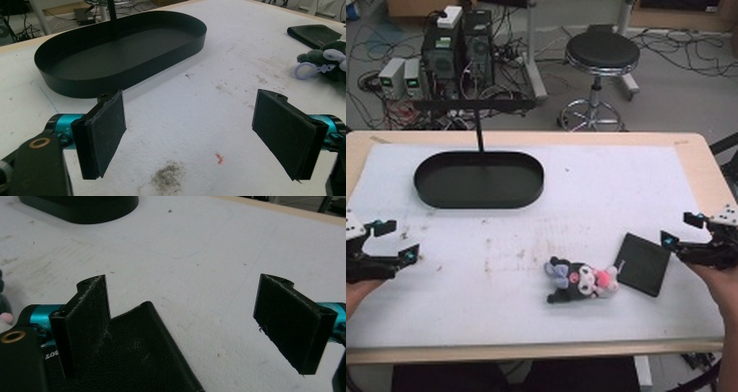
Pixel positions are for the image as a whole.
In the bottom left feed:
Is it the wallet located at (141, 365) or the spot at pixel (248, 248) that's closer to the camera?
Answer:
The wallet located at (141, 365)
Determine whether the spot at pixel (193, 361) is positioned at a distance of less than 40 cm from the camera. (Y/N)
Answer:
Y
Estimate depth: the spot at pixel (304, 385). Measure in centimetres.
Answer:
15.4 cm
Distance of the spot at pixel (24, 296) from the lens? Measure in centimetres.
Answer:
22.6 cm
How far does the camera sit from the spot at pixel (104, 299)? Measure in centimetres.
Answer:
10.0 cm
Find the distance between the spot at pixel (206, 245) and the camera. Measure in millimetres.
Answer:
285 mm
